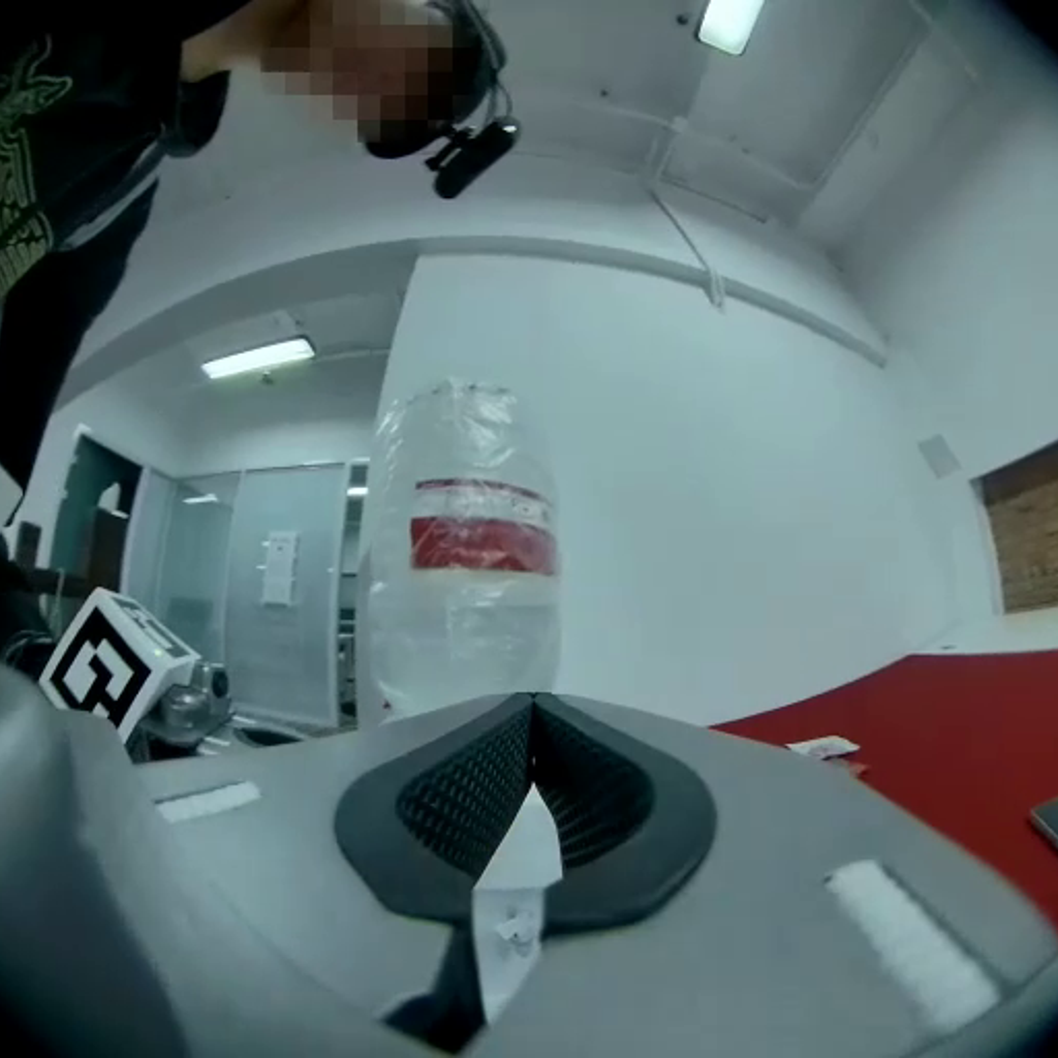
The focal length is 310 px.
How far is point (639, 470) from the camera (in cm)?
63.0
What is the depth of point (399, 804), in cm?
4.8
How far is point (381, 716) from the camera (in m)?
0.502
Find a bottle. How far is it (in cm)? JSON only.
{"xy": [463, 538], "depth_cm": 30.3}
